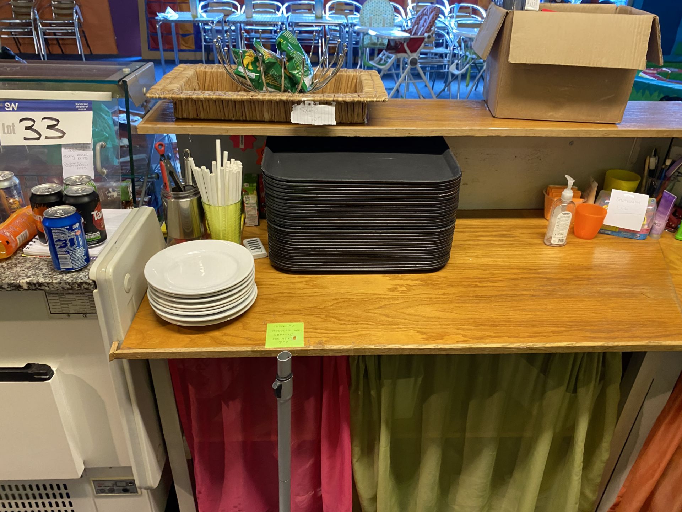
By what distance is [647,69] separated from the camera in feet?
9.77

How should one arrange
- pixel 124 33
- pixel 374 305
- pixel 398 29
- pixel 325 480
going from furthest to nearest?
pixel 124 33, pixel 398 29, pixel 325 480, pixel 374 305

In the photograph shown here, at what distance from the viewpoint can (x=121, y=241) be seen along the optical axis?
109 cm

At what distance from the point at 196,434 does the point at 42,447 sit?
0.38 metres

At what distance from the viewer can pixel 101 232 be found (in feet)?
3.70

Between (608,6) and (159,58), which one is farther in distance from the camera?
(159,58)

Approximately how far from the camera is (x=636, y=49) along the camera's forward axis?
120 cm

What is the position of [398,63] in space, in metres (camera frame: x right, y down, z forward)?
(0.72, -2.39, 6.22)

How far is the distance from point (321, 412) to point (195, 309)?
1.60 ft

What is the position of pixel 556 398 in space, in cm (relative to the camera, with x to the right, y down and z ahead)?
(56, 37, 129)

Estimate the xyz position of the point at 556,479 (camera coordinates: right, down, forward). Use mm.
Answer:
(636, 659, 1476)

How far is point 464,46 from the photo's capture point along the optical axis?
212 inches

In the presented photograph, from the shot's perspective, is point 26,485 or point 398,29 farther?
point 398,29

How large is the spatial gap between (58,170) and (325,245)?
0.73 metres

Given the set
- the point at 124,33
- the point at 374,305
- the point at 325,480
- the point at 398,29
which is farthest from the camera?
the point at 124,33

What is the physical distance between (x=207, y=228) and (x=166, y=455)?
65 cm

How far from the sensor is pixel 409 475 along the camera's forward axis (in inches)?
58.6

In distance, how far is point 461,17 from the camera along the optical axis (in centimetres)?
579

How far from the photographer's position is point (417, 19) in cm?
495

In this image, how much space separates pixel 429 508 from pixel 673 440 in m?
0.67

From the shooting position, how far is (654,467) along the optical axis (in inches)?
52.3

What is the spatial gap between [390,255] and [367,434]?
506mm

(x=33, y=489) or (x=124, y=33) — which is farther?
(x=124, y=33)
